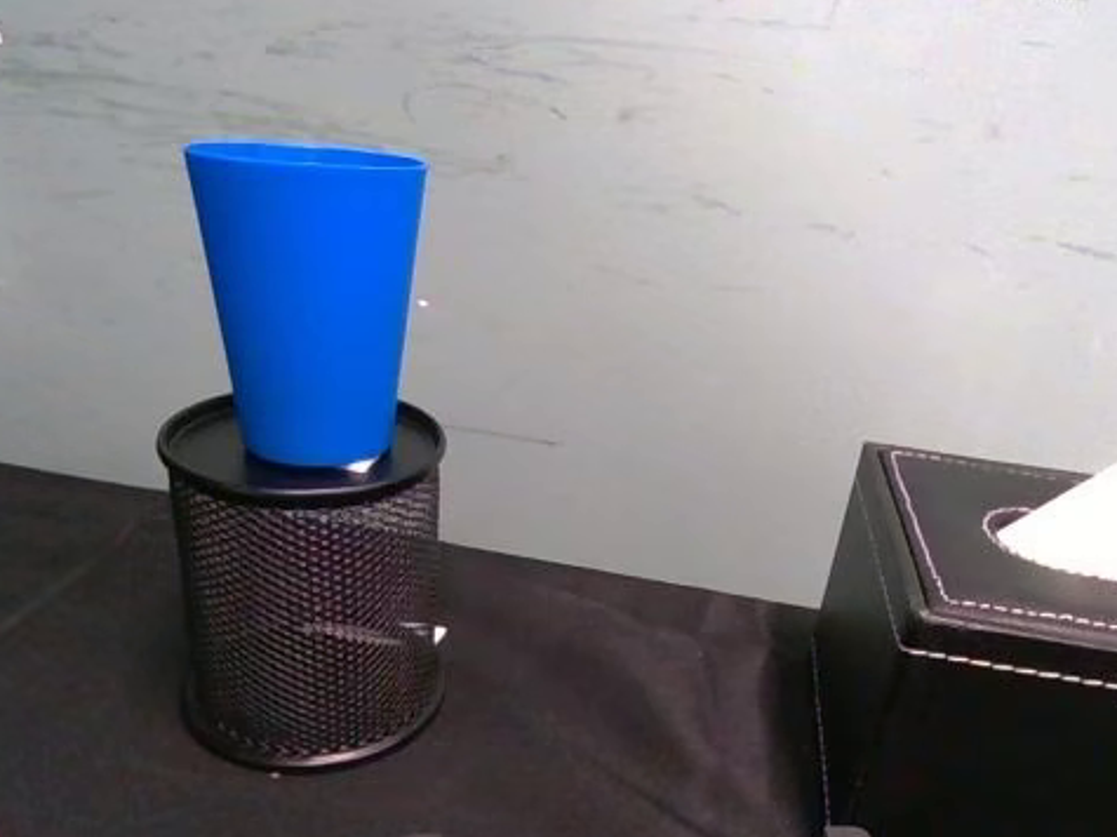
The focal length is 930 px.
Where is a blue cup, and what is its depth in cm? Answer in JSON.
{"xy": [309, 226], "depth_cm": 22.7}
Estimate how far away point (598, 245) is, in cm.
62.0
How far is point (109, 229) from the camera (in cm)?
69.4
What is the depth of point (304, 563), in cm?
25.5
